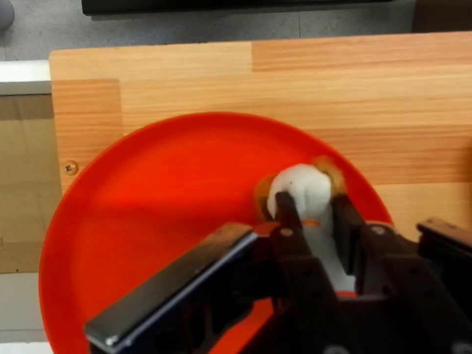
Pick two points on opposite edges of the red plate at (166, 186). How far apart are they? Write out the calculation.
Real size ≈ 16.0 cm
Edges: (39, 272), (330, 147)
Size in pixels = √((330 - 39)² + (272 - 147)²) = 317 px
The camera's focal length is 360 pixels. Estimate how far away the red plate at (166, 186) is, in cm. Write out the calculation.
Depth = focal length × real size / size in pixels = 360 × 16.0 / 317 = 18.2 cm
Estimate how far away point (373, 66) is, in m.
0.19
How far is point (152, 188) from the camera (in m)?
0.20
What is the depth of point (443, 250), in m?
0.12
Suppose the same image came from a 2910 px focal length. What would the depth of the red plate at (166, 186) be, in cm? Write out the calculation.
Depth = focal length × real size / size in pixels = 2910 × 16.0 / 317 = 146.9 cm
